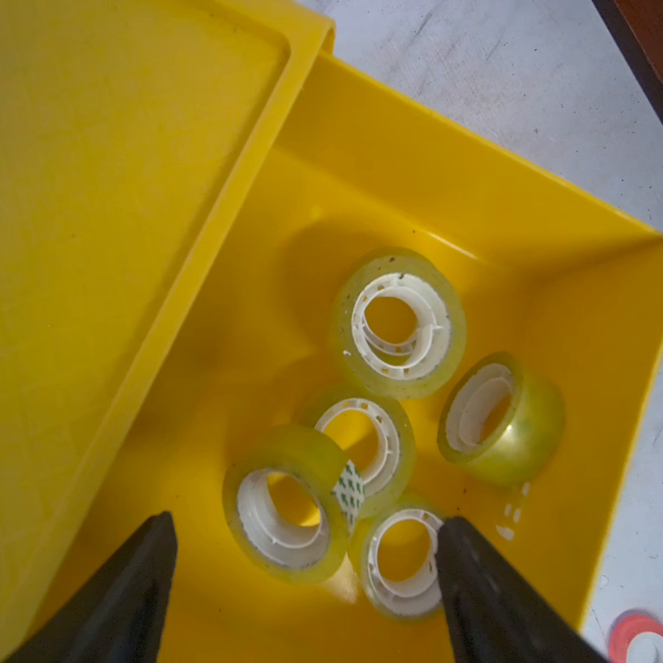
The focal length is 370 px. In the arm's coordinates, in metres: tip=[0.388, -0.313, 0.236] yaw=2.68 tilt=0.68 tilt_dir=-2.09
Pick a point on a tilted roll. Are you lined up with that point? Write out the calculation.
Tilted roll: pixel (285, 504)
Where the gripper would land if it went straight down: (307, 511)
Gap right in the picture ≈ -0.008 m
Gap up in the picture ≈ -0.005 m
Picture right, in the arm's axes = (cos(yaw), sin(yaw)) = (cos(2.68), sin(2.68)) = (-0.895, 0.445)
Picture up, in the arm's axes = (-sin(yaw), cos(yaw)) = (-0.445, -0.895)
Move = gap right × picture right + gap up × picture up = -0.008 × (-0.895, 0.445) + (-0.005) × (-0.445, -0.895) = (0.009, 0.001) m
New position = tip + move = (0.388, -0.313) + (0.009, 0.001) = (0.397, -0.312) m
Length of the move = √(0.009² + 0.001²) = 0.009 m
Lined up (within 0.02 m)? 0.009 < 0.02, so yes
